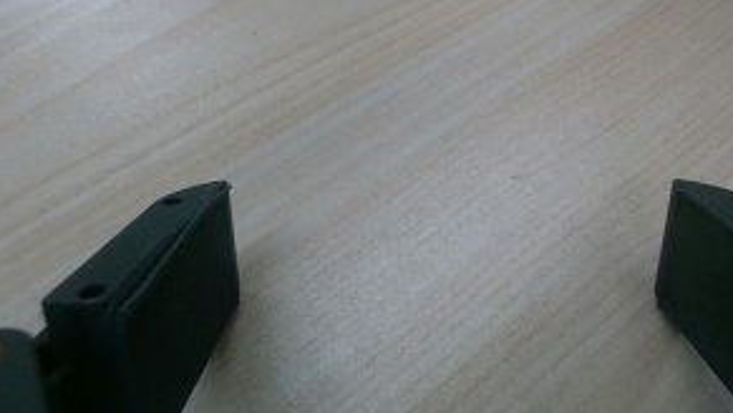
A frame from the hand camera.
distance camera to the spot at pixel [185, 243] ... 75 mm
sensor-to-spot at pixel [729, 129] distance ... 119 mm
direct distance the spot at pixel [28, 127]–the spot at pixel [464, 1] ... 108 mm
